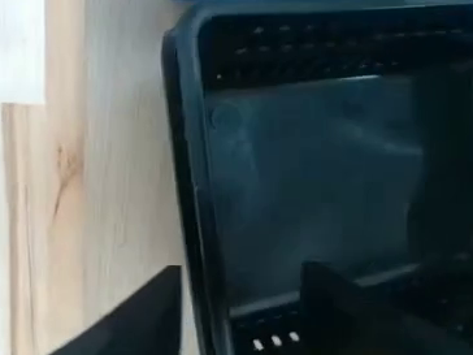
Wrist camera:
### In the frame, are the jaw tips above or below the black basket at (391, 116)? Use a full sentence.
The jaw tips appear below the black basket at (391, 116) in the frame.

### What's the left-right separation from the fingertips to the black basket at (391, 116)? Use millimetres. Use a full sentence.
The sideways correction needed to align the end effector with the black basket at (391, 116) is 77 mm right.

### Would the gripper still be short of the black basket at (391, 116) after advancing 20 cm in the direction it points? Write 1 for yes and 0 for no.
0

